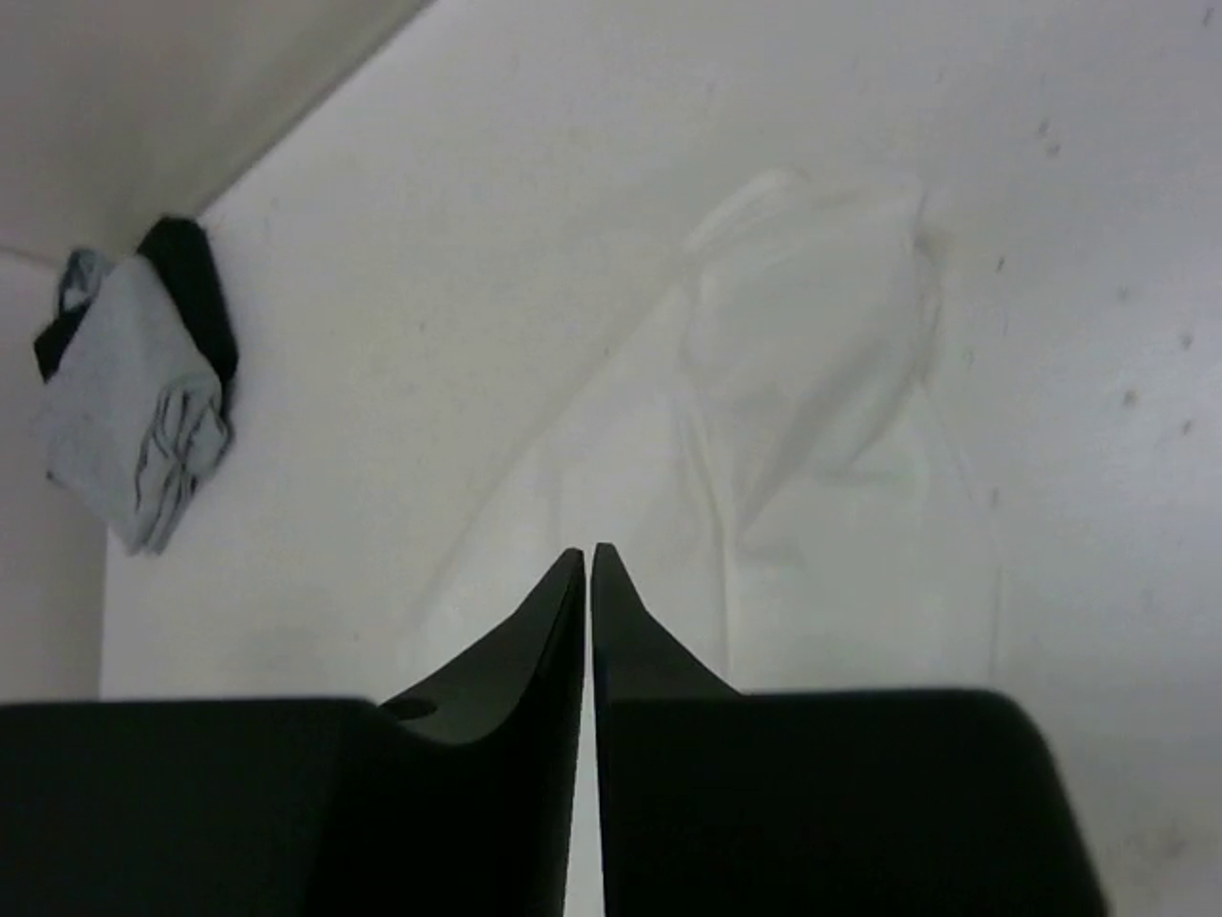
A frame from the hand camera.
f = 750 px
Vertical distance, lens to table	243 mm.
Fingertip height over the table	128 mm.
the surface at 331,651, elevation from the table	0 mm.
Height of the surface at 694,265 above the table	0 mm.
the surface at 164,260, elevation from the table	31 mm.
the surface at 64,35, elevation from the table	123 mm.
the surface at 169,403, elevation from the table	41 mm.
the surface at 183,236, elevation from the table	20 mm.
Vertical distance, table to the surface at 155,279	38 mm.
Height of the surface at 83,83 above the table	102 mm.
